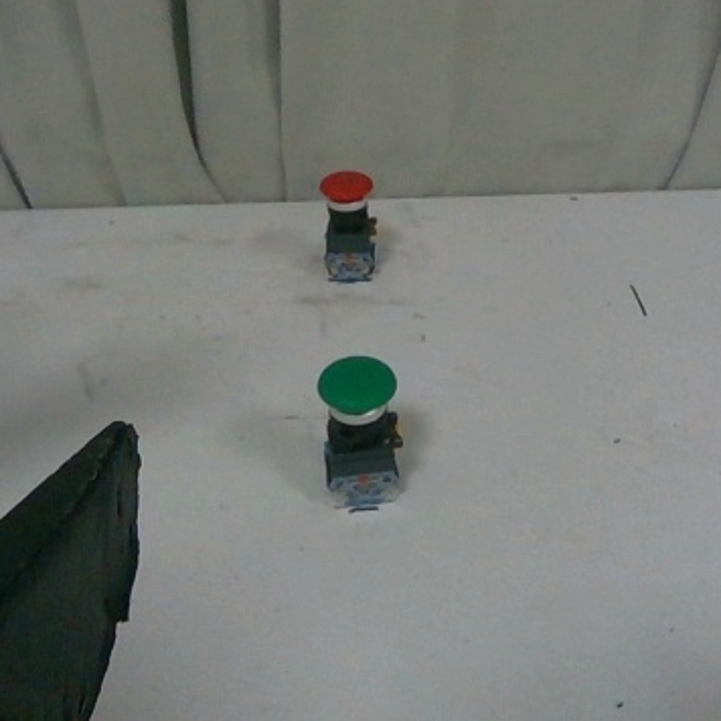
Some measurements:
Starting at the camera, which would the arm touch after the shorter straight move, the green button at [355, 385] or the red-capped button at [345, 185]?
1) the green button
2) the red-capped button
1)
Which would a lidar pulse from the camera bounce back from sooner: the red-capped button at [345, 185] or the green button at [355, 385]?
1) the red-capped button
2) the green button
2)
